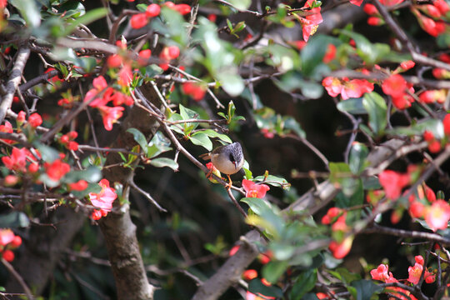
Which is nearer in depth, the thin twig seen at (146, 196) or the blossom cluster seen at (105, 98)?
blossom cluster
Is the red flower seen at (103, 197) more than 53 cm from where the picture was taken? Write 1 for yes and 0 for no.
1
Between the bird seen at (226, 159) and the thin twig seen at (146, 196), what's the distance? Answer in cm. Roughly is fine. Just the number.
15
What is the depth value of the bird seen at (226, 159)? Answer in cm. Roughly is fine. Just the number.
98
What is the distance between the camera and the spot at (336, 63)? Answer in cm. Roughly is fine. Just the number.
63
